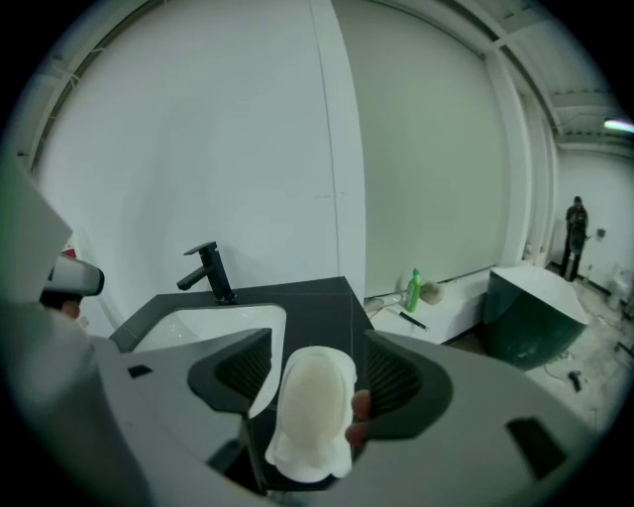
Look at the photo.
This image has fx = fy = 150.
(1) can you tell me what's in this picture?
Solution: a gripper is over a dark countertop with a white sink and a black tap, with a pale oval object near its fingers, a green bottle on a ledge, and a dark green tub and a standing person off to the right.
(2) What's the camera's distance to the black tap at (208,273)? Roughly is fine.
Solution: ~365 mm
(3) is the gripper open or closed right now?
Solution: the gripper is open, with its two fingers spread apart.
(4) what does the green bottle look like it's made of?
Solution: it looks like it's made of plastic.
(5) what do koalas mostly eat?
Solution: koalas mostly eat eucalyptus leaves.
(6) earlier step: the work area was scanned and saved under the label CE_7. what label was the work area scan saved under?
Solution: it was saved under the label CE_7.
